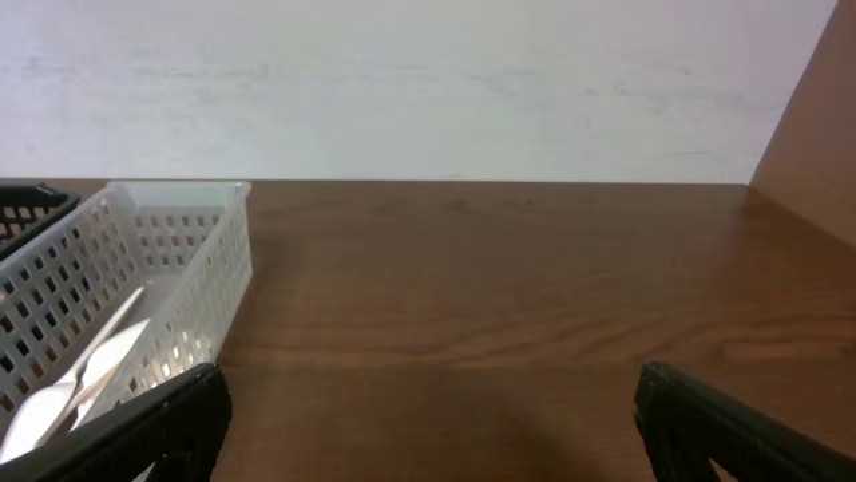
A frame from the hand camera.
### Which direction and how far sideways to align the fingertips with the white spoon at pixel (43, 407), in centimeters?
Left by 23.6 cm

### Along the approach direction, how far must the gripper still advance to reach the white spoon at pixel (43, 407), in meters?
0.125 m

